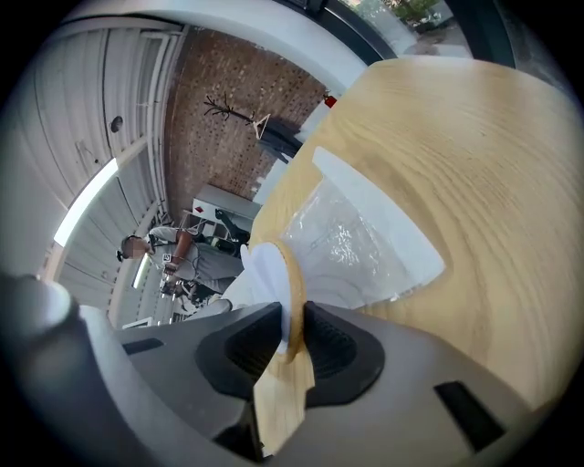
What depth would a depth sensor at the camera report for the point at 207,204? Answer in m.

roughly 2.42 m

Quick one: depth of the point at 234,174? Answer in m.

roughly 2.54 m

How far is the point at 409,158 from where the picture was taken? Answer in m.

roughly 0.08 m

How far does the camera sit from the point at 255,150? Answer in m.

roughly 2.17 m

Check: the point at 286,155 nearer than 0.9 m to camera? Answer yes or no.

no

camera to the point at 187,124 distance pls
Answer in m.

roughly 1.58 m

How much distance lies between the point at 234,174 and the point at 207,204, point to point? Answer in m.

roughly 0.81 m

